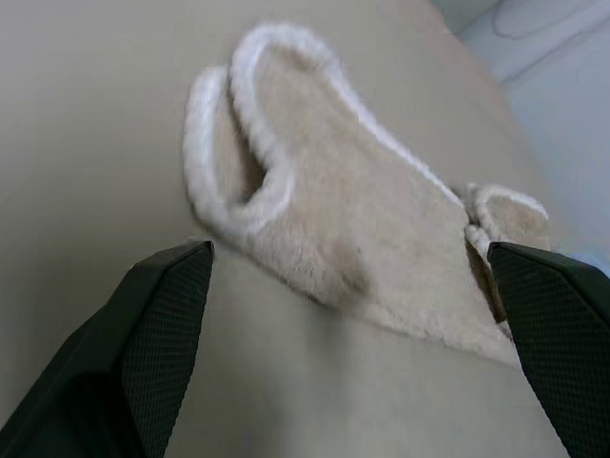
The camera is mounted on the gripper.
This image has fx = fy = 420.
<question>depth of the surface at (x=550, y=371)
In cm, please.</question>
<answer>7.8 cm</answer>
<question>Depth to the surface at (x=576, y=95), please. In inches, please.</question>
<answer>33.4 in</answer>
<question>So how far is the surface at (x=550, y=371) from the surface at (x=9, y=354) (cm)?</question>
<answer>10.4 cm</answer>
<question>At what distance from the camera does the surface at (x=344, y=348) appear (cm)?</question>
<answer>15.9 cm</answer>
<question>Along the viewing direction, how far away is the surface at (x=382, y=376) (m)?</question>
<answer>0.170 m</answer>
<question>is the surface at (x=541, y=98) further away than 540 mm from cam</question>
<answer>Yes</answer>
